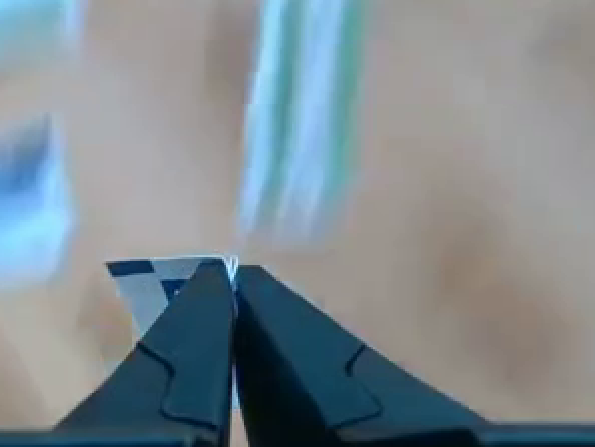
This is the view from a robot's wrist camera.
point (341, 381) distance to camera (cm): 6.9
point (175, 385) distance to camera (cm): 6.5
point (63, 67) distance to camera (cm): 24.4
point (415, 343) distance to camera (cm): 22.2
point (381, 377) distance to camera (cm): 7.1
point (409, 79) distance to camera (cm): 22.0
